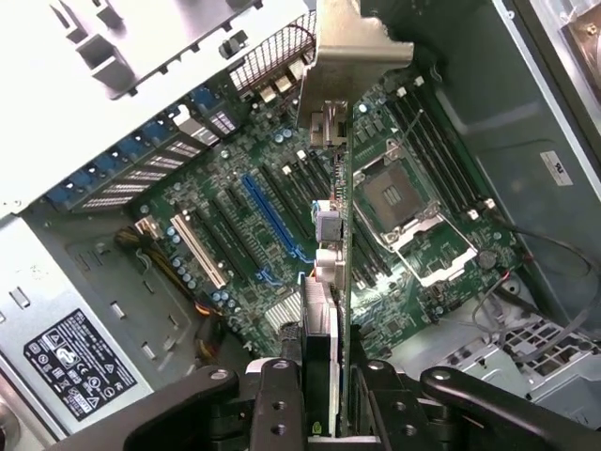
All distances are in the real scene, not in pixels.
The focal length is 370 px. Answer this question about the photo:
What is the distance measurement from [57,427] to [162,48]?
0.349m

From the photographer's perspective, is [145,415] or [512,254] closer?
[145,415]

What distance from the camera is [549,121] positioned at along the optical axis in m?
0.249

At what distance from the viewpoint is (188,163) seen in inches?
14.85

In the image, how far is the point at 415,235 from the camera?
0.384 meters

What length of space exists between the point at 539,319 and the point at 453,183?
184mm

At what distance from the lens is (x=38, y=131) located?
38.7 centimetres

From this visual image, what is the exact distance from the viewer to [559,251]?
1.117 feet

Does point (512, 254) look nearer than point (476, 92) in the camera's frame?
No

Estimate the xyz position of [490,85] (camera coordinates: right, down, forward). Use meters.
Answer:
(0.153, -0.115, 0.293)

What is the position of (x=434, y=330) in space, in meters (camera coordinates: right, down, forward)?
(0.150, 0.111, 0.410)

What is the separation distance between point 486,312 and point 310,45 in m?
0.345

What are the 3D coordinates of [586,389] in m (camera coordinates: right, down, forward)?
(0.263, 0.146, 0.335)

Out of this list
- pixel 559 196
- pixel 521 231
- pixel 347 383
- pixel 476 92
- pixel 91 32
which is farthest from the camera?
pixel 91 32

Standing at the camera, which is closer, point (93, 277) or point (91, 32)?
point (93, 277)

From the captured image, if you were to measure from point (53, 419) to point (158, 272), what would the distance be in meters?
0.149

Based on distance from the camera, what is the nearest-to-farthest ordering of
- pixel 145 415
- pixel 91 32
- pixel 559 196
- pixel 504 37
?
1. pixel 145 415
2. pixel 504 37
3. pixel 559 196
4. pixel 91 32

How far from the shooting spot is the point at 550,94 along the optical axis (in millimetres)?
235

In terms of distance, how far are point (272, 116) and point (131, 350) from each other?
0.815ft

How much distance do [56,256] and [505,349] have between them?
419 millimetres

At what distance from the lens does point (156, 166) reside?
0.315m

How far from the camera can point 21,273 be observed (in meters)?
0.240

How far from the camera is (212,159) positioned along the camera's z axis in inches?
14.91
